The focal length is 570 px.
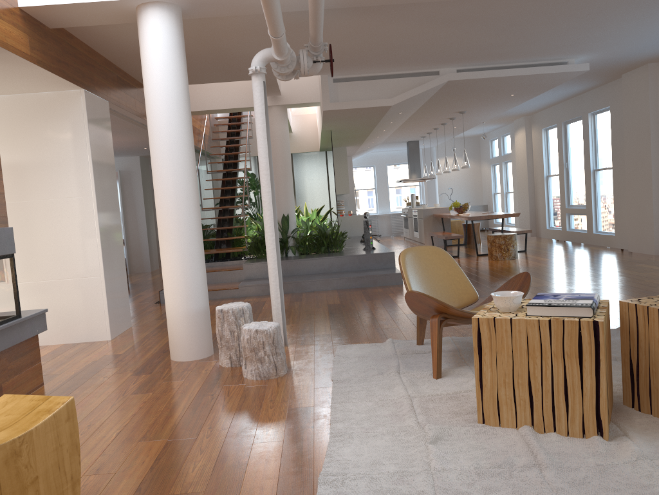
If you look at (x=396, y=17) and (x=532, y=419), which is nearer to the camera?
(x=532, y=419)

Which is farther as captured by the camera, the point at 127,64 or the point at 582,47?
the point at 582,47

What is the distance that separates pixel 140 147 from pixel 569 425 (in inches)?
360

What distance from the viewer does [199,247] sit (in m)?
4.31

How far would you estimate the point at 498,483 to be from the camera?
2130 mm

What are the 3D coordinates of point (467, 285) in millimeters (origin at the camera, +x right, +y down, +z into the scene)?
(971, 269, 4013)

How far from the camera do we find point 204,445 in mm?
2701

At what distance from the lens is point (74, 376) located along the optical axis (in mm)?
4091

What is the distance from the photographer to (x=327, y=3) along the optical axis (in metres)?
4.40

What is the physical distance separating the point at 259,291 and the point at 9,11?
420 cm

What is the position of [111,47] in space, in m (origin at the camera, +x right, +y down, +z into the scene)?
(-2.04, -1.88, 5.36)

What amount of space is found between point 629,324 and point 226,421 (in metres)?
2.05

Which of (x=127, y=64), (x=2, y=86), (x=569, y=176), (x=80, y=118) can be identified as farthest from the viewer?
(x=569, y=176)

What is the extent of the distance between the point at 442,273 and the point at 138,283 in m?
6.92

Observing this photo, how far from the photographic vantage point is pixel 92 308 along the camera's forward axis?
5.23m

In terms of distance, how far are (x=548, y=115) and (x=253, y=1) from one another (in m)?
9.11

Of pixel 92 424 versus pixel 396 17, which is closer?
pixel 92 424

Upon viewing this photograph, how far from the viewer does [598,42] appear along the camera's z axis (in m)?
6.61

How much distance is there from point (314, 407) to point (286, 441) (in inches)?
17.4

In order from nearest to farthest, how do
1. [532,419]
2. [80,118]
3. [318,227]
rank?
1. [532,419]
2. [80,118]
3. [318,227]

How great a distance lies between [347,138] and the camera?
10.6 meters

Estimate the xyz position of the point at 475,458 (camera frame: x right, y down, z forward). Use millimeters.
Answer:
(597, 864, 2339)

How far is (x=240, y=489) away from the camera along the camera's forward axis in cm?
224
